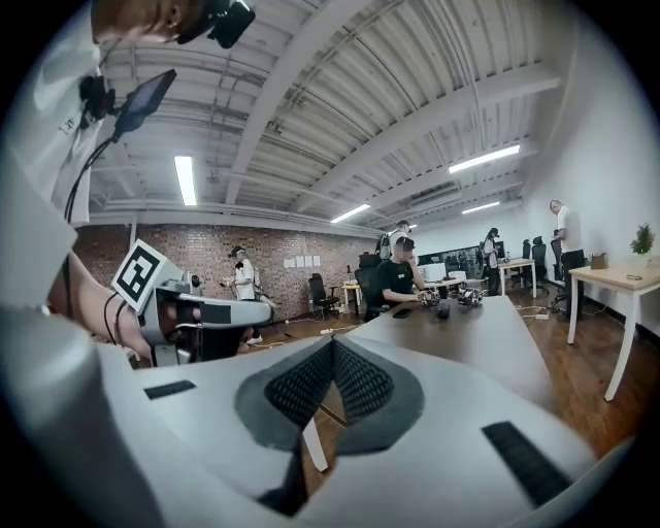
(1) Give the depth of pixel (215, 286) relative to the camera. Answer in metres.
Solution: 2.79 metres
(2) Which is at less depth: pixel (399, 144) or pixel (308, 269)?
Solution: pixel (399, 144)
(3) How far is pixel (289, 204) from me, looking through this camera, in metres?
Solution: 3.95 metres
(4) Calculate the distance from pixel (289, 204) to pixel (303, 120). Answer in metres.
Solution: 2.51 metres
(5) which one is more distant pixel (303, 120) or pixel (250, 194)
Solution: pixel (250, 194)
